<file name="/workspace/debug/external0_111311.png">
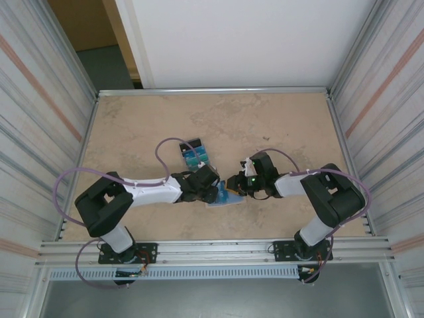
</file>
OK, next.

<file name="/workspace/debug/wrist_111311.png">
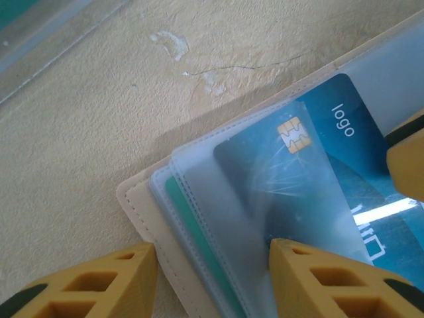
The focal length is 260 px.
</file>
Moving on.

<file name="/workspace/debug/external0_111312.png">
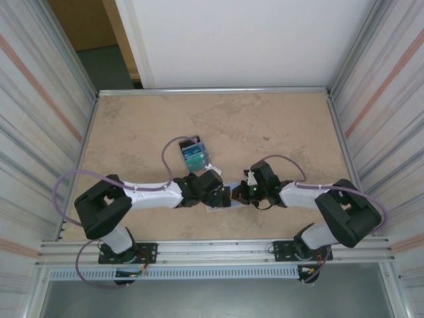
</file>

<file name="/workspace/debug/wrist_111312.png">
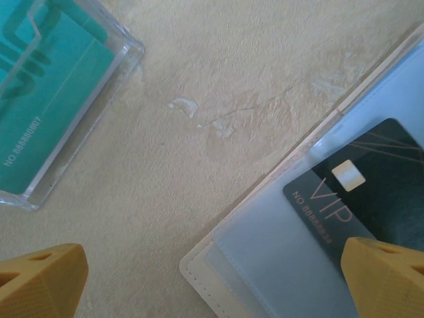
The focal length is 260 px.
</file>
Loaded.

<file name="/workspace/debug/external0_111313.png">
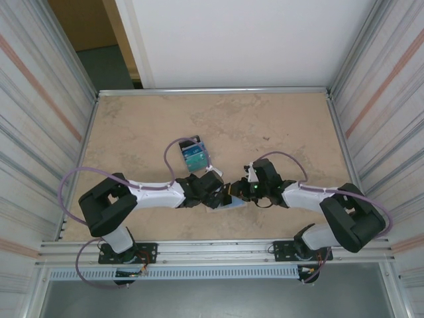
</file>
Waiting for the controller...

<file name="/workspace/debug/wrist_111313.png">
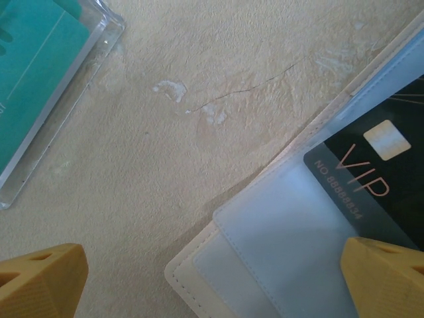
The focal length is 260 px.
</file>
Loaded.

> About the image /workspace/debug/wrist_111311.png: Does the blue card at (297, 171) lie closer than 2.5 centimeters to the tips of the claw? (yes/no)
No
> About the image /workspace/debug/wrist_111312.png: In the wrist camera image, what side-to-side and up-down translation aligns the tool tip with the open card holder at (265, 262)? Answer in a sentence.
I'd say 2.3 centimeters to the right and 1.8 centimeters down.
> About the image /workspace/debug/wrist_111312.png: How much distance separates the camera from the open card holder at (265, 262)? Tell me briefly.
Estimated at 11.1 centimeters.
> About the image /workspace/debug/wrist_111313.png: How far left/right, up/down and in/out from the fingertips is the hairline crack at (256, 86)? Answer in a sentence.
You'd move 1.9 centimeters to the right, 5.1 centimeters up and 4.3 centimeters forward.
